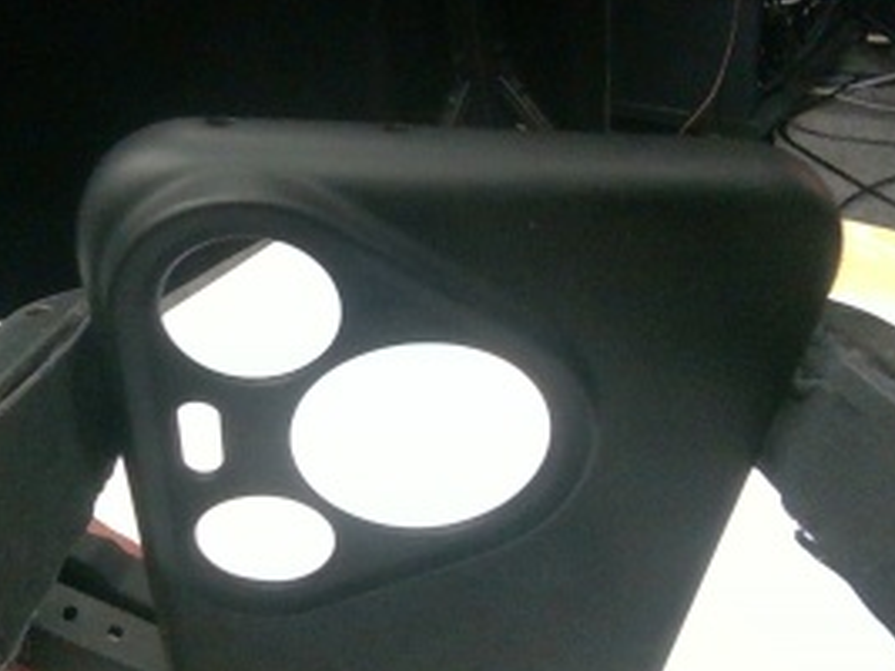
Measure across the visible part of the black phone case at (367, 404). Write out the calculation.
Actual span ≈ 7.5 cm
Edges: (118, 404), (776, 404)
Span in the image = 776 − 118 = 658 px
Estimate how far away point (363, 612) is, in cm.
9.5
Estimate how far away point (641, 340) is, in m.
0.08
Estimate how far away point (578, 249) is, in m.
0.07
